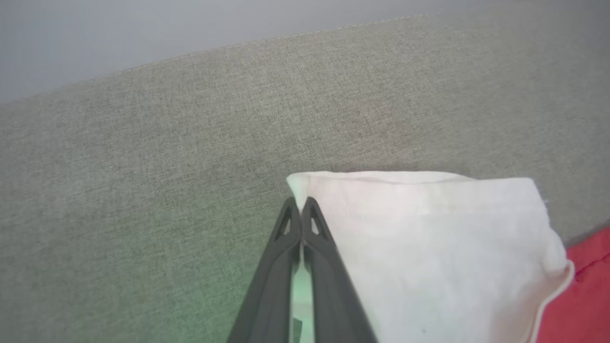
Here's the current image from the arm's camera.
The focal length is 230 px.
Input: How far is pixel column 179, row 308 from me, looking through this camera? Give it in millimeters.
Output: approximately 104 mm
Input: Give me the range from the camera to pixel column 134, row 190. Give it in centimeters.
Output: approximately 11.3 cm
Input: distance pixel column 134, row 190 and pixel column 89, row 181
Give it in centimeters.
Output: approximately 2.3 cm
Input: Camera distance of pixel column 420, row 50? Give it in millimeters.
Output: approximately 168 mm
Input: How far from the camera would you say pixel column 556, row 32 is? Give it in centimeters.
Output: approximately 20.5 cm
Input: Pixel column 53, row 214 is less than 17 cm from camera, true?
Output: yes
